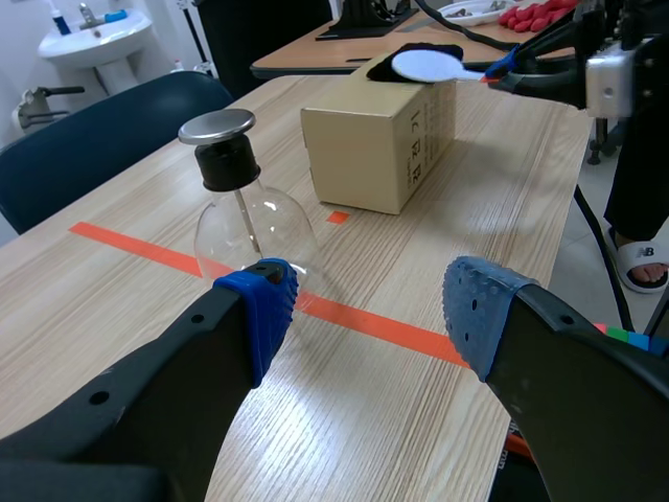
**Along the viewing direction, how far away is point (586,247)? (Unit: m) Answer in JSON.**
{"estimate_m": 1.298}

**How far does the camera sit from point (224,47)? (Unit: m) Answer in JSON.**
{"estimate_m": 1.246}

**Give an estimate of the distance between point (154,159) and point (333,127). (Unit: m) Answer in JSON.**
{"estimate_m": 0.380}

